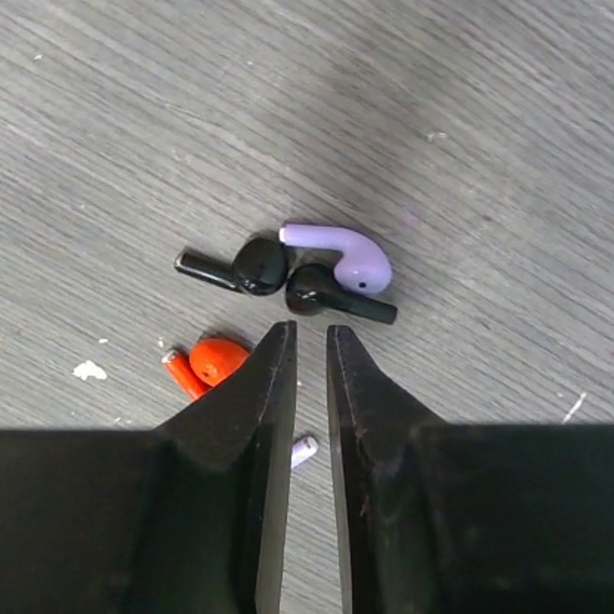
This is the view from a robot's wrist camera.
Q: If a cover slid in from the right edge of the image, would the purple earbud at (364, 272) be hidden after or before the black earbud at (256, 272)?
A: before
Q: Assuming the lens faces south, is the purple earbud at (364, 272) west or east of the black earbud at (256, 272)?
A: west
